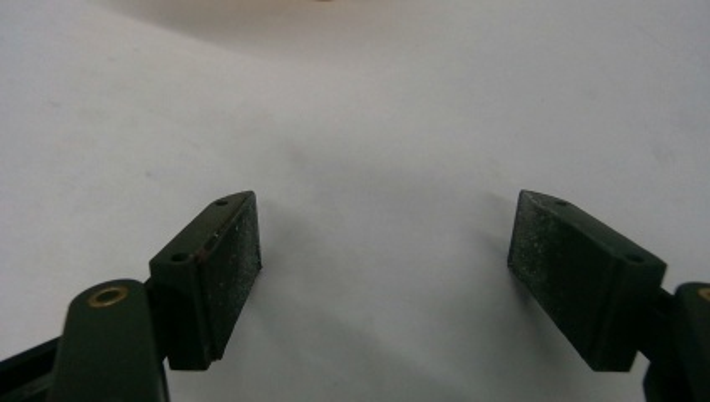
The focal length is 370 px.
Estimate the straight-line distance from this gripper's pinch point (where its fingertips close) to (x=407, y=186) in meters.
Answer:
0.014

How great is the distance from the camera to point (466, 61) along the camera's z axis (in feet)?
0.466

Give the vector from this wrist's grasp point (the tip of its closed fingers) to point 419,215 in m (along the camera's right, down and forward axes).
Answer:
(0.011, -0.002, -0.001)

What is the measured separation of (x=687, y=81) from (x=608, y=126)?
42 mm

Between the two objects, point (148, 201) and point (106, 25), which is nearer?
point (148, 201)

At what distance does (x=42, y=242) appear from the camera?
109 millimetres

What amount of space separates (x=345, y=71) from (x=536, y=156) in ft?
0.248

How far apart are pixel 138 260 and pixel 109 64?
8.8cm

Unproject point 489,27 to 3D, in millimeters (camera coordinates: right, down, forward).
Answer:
(57, -72, 151)

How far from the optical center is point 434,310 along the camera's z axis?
0.098 meters

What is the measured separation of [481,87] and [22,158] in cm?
16.3

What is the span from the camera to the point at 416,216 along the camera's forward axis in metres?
0.111

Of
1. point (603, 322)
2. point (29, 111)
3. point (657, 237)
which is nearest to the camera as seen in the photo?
point (603, 322)

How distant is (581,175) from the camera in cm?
11.8

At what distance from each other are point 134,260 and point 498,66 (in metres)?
0.143

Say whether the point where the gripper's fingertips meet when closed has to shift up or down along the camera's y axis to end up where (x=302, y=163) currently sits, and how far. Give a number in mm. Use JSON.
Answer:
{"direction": "up", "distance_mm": 19}

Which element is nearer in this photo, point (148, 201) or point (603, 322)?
point (603, 322)

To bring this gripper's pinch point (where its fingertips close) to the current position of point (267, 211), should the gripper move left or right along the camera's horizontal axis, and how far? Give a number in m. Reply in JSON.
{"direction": "left", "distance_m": 0.036}

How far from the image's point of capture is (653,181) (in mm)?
116

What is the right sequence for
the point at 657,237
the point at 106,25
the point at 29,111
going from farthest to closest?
the point at 106,25 > the point at 29,111 > the point at 657,237

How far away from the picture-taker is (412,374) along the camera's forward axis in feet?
0.299

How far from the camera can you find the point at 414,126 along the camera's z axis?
128mm

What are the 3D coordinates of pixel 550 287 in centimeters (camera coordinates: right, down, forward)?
(4.2, 1.8, 7.7)

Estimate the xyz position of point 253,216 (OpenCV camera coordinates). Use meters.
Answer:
(-0.025, 0.004, 0.091)

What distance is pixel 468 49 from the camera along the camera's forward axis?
0.145m

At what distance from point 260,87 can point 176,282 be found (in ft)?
0.311
